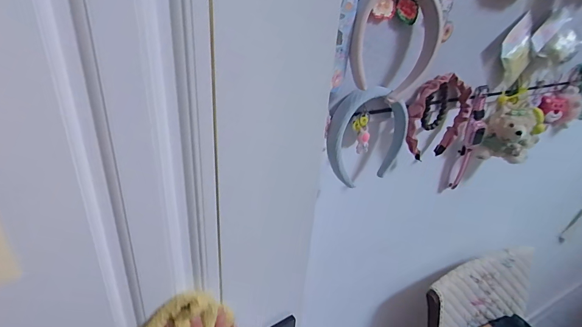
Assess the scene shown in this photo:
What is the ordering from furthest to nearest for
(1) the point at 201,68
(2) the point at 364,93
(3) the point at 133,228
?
(2) the point at 364,93 → (3) the point at 133,228 → (1) the point at 201,68

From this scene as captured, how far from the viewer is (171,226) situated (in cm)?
32.1

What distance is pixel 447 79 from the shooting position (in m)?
0.556

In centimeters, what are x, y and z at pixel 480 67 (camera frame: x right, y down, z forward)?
(34.0, -17.3, 62.3)

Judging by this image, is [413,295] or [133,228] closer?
[133,228]

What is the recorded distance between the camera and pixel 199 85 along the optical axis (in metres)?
0.275

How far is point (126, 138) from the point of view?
10.32 inches

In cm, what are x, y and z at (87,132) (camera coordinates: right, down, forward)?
(-14.2, -2.2, 24.4)

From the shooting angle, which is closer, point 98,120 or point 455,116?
point 98,120

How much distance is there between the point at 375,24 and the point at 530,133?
43.5 centimetres

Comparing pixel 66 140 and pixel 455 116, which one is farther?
pixel 455 116

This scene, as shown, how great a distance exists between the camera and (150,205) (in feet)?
0.982

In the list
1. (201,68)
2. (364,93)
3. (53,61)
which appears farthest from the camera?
(364,93)

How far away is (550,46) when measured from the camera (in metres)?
0.611

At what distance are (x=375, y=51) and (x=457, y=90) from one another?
0.632 feet

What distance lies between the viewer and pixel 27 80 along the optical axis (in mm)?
210

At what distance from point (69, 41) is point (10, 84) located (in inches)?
1.67

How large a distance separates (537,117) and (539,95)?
0.400ft

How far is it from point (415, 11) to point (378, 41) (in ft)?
0.211

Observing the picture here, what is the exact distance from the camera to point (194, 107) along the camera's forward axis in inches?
11.05

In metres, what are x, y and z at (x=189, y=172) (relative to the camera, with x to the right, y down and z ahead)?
(-0.090, 0.008, 0.307)

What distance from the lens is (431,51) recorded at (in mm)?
503

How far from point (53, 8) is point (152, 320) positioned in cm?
28.5
